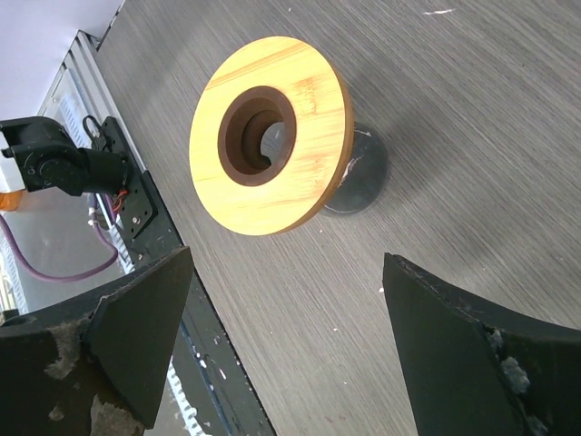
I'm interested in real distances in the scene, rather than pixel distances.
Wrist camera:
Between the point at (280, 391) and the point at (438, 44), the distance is 36.0 centimetres.
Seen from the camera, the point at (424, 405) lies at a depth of 10.4 centimetres.
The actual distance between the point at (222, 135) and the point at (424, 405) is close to 18.4 centimetres.
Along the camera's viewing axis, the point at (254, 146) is 23.8 centimetres out.
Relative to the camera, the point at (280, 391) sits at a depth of 37.0 centimetres.
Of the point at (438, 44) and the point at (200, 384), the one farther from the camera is the point at (200, 384).
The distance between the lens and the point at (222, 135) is 22.8 centimetres.
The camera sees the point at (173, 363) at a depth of 46.0 centimetres.
